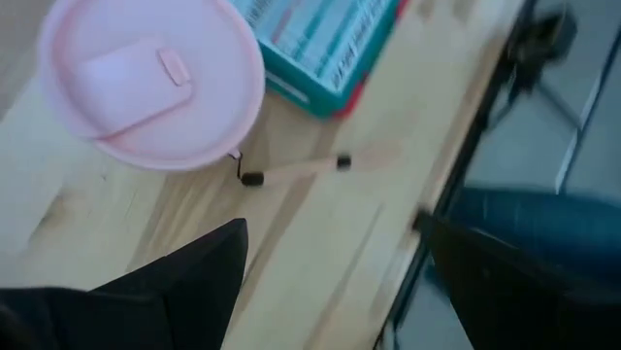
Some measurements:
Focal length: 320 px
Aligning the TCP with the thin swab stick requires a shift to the left.
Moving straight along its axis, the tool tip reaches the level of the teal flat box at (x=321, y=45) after 0.127 m.
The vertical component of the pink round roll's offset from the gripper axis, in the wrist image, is 0.048 m up.
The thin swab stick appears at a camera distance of 0.254 m.
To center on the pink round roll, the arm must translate left.
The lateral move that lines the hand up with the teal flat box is 0.005 m left.
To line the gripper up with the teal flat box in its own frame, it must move 0.067 m up.
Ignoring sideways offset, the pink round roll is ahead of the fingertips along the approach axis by 0.048 m.
